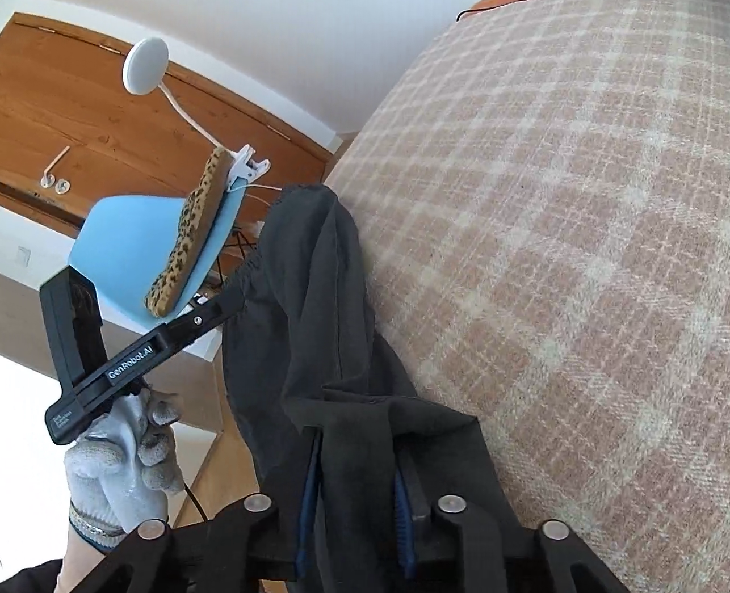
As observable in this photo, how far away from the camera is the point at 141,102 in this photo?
1.000 metres

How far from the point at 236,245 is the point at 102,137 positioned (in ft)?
2.449

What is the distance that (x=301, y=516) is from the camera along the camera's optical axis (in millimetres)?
70

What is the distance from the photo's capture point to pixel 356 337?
18.3 cm

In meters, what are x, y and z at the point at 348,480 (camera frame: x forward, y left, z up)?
(0.096, 0.005, -0.056)

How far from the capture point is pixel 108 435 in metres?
0.186

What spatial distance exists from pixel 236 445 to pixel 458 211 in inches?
47.88

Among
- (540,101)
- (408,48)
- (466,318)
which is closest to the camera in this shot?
(466,318)

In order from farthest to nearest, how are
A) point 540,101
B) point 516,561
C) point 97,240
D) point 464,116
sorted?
point 97,240 > point 464,116 > point 540,101 > point 516,561

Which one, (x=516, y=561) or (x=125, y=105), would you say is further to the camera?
(x=125, y=105)

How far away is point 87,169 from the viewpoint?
0.831 meters

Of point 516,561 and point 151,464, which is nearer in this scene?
point 516,561

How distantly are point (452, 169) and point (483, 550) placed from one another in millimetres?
213

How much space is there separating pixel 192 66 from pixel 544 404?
66.84 inches

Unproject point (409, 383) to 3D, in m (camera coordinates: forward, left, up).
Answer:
(0.161, -0.021, -0.041)

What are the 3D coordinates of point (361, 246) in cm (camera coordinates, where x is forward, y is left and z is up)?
(26.3, 0.2, 3.8)

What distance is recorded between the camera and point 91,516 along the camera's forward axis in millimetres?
169

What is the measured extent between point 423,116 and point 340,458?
29.4 centimetres

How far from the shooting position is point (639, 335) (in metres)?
0.091

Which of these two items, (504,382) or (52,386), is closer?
(504,382)

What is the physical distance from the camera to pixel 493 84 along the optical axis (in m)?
0.225

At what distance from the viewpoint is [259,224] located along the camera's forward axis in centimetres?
81.2

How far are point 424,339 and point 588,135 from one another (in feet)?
0.461
